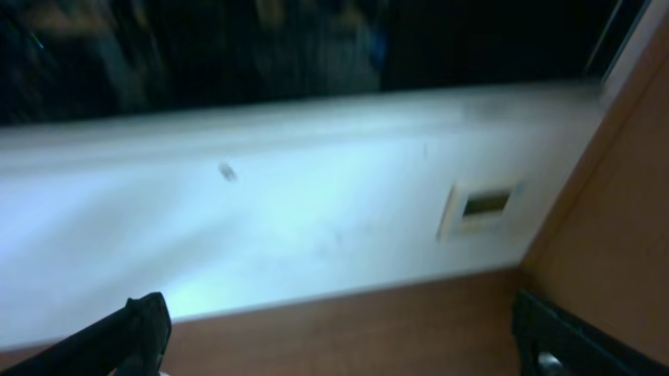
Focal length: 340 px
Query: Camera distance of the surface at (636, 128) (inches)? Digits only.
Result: 19.3
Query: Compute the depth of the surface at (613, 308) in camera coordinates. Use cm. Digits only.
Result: 55.5
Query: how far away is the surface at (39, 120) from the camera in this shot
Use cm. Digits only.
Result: 41.0
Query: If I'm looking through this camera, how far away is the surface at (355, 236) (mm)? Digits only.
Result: 587
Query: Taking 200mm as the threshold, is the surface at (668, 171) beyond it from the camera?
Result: Yes.
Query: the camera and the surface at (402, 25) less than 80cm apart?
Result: Yes.
